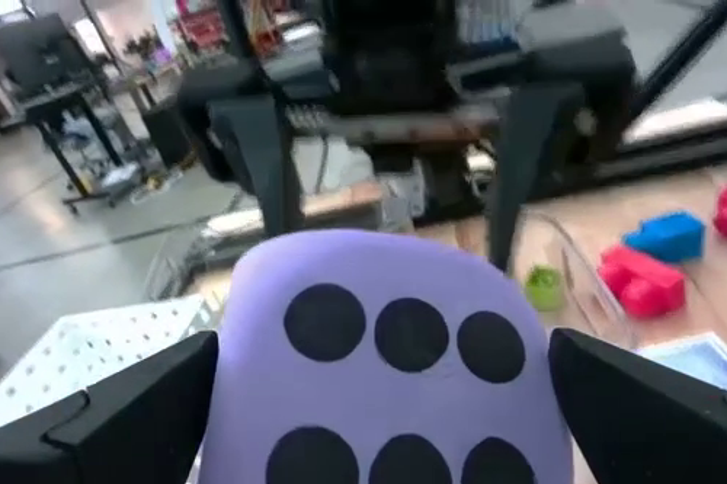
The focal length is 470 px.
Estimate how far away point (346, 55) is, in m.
0.197
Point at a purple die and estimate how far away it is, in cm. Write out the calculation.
Pixel: (387, 420)
Edges: (215, 377), (548, 377)
Size in pixels = 548 − 215 = 333 px
Physical size ≈ 7.2 cm
Depth = focal length × physical size ÷ size in pixels = 470 × 7.2 ÷ 333 = 10.2 cm
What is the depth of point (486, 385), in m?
0.102
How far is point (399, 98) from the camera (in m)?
0.199
